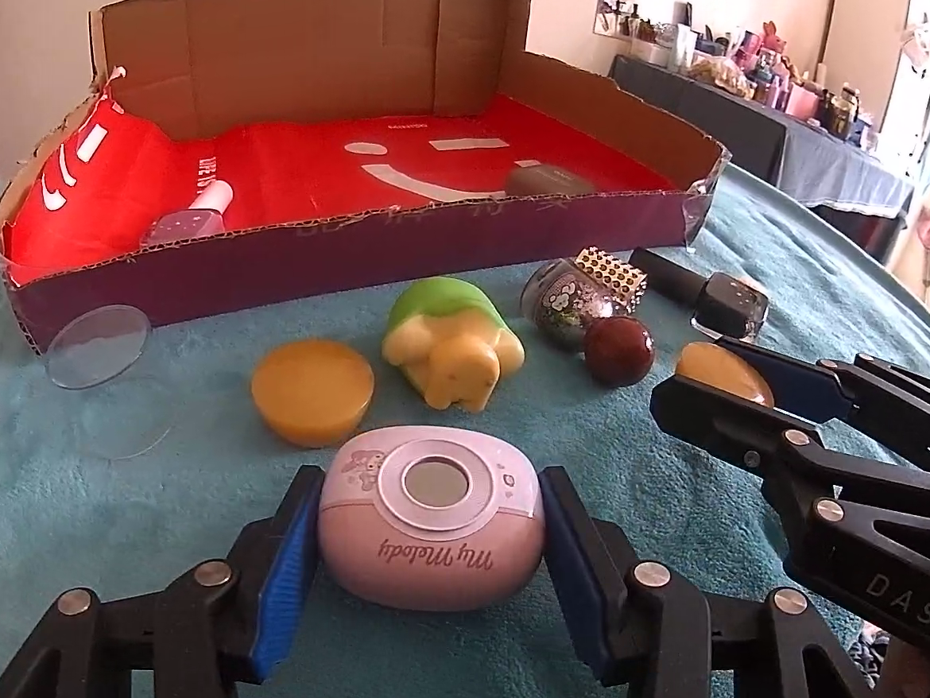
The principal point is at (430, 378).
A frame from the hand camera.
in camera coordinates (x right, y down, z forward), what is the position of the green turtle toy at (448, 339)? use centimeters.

(0.6, -0.4, 14.7)

